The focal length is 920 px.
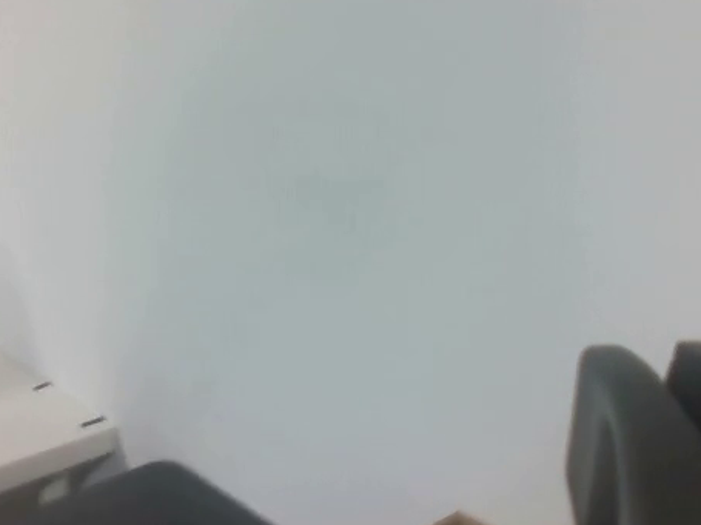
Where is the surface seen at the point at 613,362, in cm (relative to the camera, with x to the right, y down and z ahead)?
(3.2, 1.2, 11.6)

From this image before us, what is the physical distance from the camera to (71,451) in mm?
1019

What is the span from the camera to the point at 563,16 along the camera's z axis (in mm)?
549

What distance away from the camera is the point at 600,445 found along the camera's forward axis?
0.119 m

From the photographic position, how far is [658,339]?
553 mm

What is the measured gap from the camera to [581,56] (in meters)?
0.547

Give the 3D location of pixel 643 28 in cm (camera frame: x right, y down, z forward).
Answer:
(16.0, -12.9, 51.9)

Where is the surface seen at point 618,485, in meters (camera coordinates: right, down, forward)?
(0.031, 0.026, 0.110)

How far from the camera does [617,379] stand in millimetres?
111

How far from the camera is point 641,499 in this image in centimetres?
10.1

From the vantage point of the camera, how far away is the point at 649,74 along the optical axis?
52.2 centimetres

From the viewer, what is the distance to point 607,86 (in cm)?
53.9
